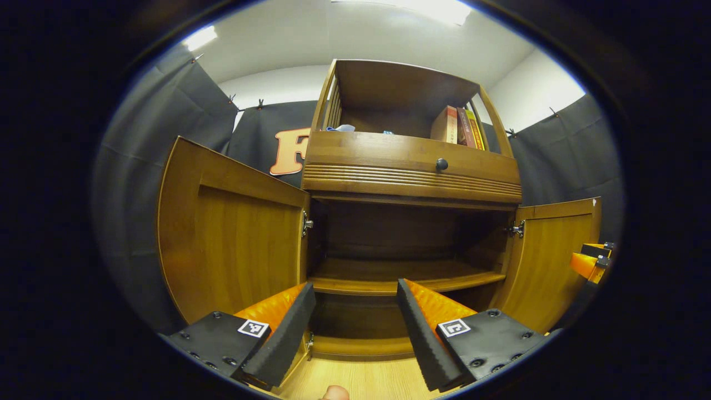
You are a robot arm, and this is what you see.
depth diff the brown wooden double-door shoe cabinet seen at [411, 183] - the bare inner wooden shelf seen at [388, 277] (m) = -0.10
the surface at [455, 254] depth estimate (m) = 0.62
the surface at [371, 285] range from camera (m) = 0.37
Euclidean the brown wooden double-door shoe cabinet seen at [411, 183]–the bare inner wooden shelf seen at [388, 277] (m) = 0.29
